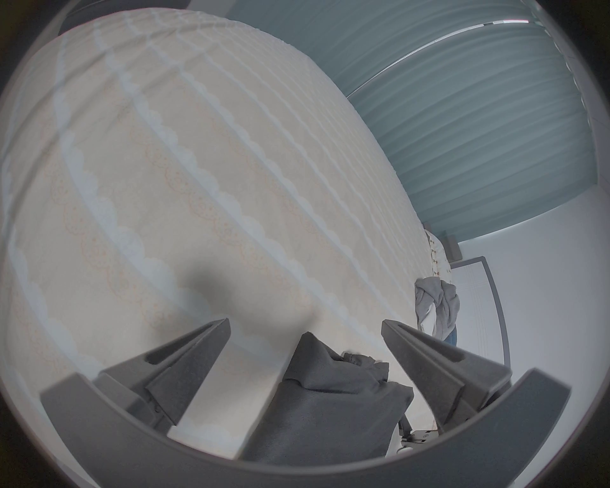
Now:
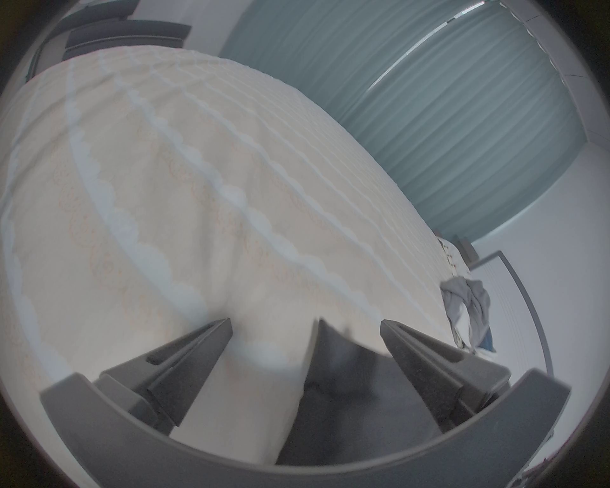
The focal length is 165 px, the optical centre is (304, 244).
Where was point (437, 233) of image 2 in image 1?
[427, 226]
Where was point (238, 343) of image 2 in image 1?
[231, 336]
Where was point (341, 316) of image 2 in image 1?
[314, 317]
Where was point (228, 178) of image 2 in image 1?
[224, 185]
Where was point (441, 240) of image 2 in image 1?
[429, 234]
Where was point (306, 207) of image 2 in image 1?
[295, 212]
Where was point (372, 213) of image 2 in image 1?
[361, 210]
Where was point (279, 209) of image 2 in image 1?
[269, 216]
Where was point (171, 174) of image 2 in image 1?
[169, 184]
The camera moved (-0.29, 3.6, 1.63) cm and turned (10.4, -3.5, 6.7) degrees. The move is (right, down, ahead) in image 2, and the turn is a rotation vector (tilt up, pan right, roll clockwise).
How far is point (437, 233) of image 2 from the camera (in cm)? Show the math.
In image 1: (427, 226)
Lens distortion: too large to triangulate
Depth ~ 138.0 cm
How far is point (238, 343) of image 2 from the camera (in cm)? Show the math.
In image 1: (231, 336)
Lens distortion: too large to triangulate
Depth ~ 7.4 cm
